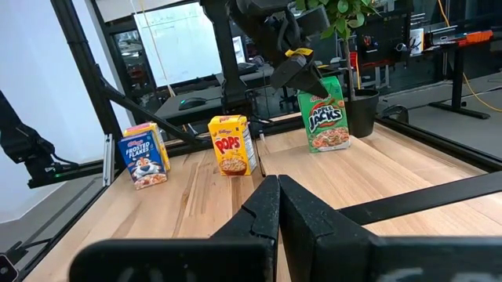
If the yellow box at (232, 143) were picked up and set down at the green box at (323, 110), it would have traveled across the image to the right.
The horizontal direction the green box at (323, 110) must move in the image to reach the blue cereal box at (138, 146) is left.
